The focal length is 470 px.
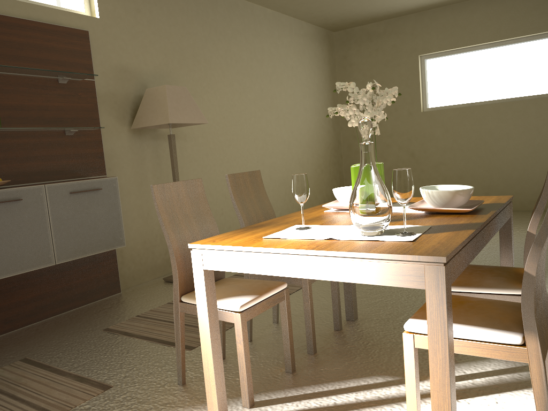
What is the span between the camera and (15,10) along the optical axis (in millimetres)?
3501

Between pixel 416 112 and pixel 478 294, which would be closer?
pixel 478 294

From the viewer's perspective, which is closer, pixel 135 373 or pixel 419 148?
pixel 135 373

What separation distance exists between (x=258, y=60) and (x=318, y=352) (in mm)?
4359

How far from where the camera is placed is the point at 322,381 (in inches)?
91.0

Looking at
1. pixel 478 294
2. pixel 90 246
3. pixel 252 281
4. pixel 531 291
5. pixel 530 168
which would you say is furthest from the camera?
pixel 530 168

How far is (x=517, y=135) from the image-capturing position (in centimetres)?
657

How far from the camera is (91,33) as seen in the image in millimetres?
4031

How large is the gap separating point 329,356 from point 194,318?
3.87 ft

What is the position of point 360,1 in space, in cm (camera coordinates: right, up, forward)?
(115, 270, 629)

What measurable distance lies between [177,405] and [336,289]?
1.16 metres

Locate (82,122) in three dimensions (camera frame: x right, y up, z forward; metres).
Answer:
(-1.58, 0.68, 3.90)

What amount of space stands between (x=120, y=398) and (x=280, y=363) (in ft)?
2.69

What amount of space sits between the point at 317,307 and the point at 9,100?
2.66m

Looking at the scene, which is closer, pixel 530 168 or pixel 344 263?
pixel 344 263

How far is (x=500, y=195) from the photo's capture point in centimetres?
679

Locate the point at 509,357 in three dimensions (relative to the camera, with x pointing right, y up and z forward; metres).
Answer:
(0.76, -0.49, 1.54)

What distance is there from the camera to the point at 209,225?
2.52 meters

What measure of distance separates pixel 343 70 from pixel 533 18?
2.77m

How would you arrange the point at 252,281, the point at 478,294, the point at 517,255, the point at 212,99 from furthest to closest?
the point at 212,99
the point at 517,255
the point at 252,281
the point at 478,294

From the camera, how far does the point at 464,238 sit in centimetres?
156

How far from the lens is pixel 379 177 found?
5.57 feet

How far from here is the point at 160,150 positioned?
15.3 ft
